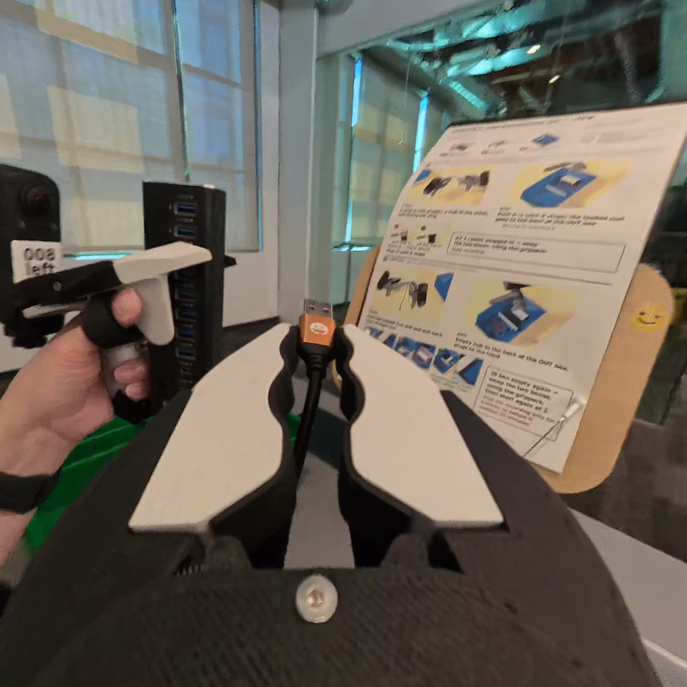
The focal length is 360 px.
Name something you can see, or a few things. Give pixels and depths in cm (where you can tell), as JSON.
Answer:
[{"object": "black cable", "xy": [308, 402]}, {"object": "green bin", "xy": [88, 466], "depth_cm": 44.8}, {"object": "instruction sheet", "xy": [510, 272], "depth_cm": 41.3}, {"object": "USB hub", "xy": [183, 216], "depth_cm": 22.2}, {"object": "orange USB plug", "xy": [316, 330], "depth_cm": 13.3}, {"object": "grey worktop", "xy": [658, 577], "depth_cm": 42.7}]

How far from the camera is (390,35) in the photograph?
2.728 metres

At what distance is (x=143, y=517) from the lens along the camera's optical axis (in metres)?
0.062

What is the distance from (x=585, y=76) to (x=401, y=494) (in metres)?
6.823

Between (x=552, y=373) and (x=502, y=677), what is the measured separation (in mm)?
385

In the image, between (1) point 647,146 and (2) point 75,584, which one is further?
(1) point 647,146

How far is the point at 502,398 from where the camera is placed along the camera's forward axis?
0.400 meters

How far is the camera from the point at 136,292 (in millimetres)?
222

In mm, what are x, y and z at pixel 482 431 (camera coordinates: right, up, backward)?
(32, -20, -85)

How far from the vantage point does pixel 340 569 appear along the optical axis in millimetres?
53

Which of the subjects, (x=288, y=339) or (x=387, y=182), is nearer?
(x=288, y=339)

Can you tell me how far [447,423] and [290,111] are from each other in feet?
12.543

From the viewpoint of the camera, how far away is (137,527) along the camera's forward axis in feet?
0.199

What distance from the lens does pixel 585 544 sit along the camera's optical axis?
63 mm

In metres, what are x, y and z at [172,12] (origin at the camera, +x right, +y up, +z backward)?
(-1.223, 2.354, -2.512)

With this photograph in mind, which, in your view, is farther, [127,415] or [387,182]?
[387,182]

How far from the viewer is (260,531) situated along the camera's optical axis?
7.0cm
